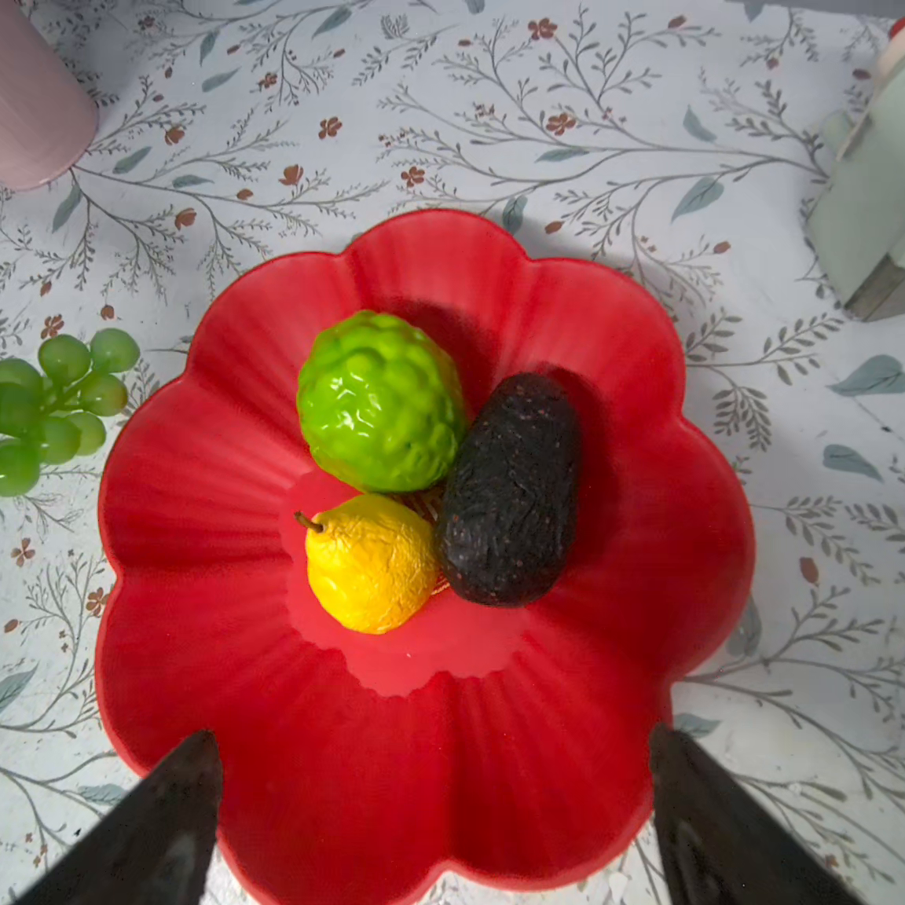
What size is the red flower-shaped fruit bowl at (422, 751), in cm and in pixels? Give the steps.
Real size: about 23.9 cm
Opposite edges: (116, 443), (669, 695)
Apparent size = sqrt((669 - 116)^2 + (695 - 443)^2) = 608 px
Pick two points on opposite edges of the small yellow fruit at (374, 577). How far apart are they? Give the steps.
Real size: about 5.1 cm
Opposite edges: (358, 496), (385, 632)
Apparent size = sqrt((385 - 358)^2 + (632 - 496)^2) = 139 px
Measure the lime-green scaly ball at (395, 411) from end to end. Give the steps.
Real size: about 6.7 cm
Opposite edges: (303, 367), (459, 442)
Apparent size = sqrt((459 - 303)^2 + (442 - 367)^2) = 173 px
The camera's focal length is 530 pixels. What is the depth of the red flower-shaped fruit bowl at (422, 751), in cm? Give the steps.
Distance from the camera = focal length * real size / apparent size = 530 * 23.9 / 608 = 20.8 cm
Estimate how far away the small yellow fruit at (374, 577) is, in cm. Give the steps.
Distance from the camera = focal length * real size / apparent size = 530 * 5.1 / 139 = 19.4 cm
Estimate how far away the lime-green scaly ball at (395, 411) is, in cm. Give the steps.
Distance from the camera = focal length * real size / apparent size = 530 * 6.7 / 173 = 20.5 cm
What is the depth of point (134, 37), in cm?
41.3
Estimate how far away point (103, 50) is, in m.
0.415
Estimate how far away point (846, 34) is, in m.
0.290
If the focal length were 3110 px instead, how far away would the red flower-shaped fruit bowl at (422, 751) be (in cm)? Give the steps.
Distance from the camera = focal length * real size / apparent size = 3110 * 23.9 / 608 = 122.3 cm
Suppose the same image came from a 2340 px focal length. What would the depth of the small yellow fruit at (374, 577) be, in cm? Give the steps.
Distance from the camera = focal length * real size / apparent size = 2340 * 5.1 / 139 = 85.9 cm
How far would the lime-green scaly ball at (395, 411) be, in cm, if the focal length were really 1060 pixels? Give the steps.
Distance from the camera = focal length * real size / apparent size = 1060 * 6.7 / 173 = 41.1 cm
